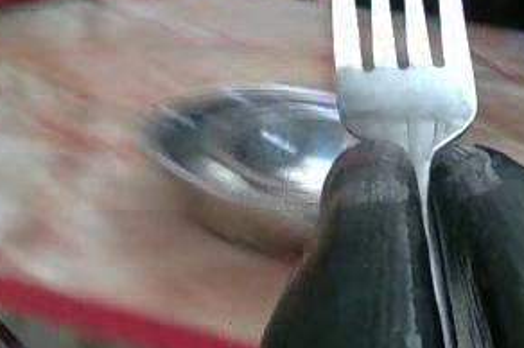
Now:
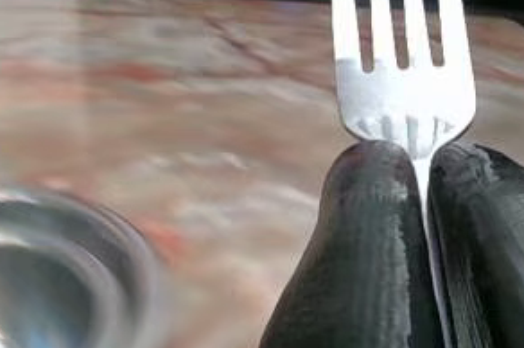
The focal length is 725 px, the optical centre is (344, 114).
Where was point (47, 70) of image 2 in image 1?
hidden
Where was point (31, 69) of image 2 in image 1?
hidden
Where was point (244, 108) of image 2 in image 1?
[499, 96]
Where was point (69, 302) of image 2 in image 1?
hidden
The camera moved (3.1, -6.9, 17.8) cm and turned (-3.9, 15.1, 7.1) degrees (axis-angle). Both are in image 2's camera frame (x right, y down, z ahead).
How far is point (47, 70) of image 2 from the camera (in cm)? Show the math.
Same point in image 1: hidden, so can't triangulate
Depth ≈ 58.3 cm
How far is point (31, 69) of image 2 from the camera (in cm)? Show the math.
Same point in image 1: hidden, so can't triangulate
Depth ≈ 58.5 cm
